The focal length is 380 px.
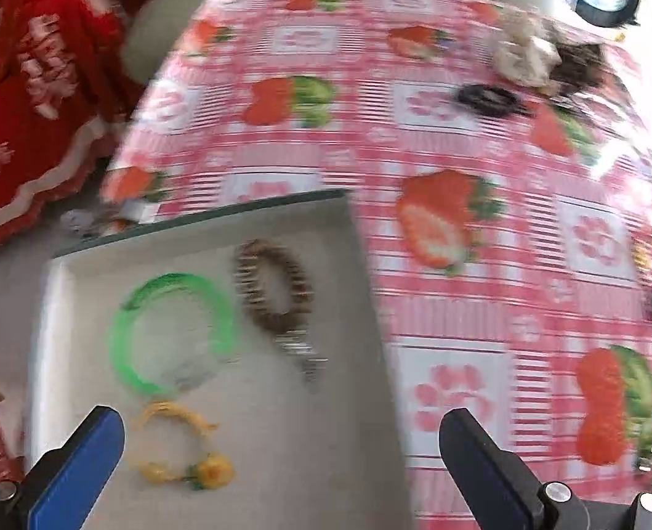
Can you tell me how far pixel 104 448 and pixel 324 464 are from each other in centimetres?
11.7

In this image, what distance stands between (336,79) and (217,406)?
285 mm

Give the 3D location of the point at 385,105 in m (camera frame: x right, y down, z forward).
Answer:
(0.052, -0.133, 0.296)

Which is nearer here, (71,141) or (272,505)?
(272,505)

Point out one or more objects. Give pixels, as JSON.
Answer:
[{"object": "green bangle", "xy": [171, 332]}, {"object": "brown bead bracelet", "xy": [273, 280]}, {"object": "yellow cord bracelet", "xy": [185, 448]}]

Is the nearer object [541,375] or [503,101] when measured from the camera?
[541,375]

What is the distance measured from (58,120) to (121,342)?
2.660 feet

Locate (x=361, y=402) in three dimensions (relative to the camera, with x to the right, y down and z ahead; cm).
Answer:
(1.9, 6.9, 18.4)

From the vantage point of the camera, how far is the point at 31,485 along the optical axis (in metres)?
0.05

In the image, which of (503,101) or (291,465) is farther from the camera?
(503,101)

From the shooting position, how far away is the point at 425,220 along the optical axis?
239 millimetres

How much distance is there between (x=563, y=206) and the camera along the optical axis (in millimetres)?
242

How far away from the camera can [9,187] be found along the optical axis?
749mm

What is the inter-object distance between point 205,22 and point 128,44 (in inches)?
12.34

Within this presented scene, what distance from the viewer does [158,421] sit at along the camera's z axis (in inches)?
7.12

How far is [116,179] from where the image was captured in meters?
0.27

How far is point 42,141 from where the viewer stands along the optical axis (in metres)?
0.71

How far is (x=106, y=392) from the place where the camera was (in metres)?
0.19
